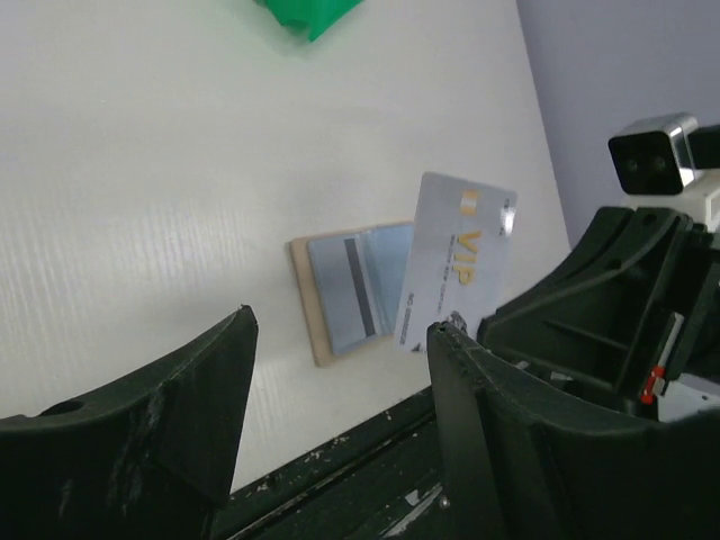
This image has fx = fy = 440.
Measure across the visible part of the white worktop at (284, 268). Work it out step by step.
True size ≈ 34.6 cm
Edge pixels: (284, 32), (284, 461)
Apparent size = 461 - 32 = 429 px
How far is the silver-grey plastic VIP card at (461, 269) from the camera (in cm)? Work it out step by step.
True size ≈ 4.9 cm
Edge pixels: (408, 259), (503, 277)
Apparent size = √((503 - 408)² + (277 - 259)²) = 97 px
Depth = focal length · true size / apparent size = 440 · 4.9 / 97 = 22.2 cm
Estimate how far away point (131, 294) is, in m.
0.262
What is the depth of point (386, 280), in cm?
40.4
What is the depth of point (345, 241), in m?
0.377
